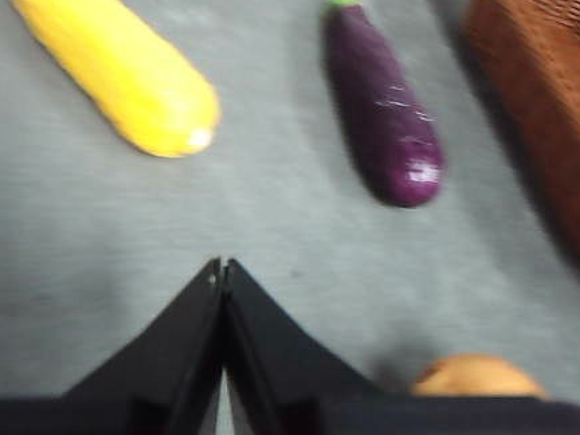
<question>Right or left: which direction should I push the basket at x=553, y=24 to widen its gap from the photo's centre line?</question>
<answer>right</answer>
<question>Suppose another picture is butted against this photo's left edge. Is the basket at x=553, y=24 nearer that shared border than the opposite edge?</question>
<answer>no</answer>
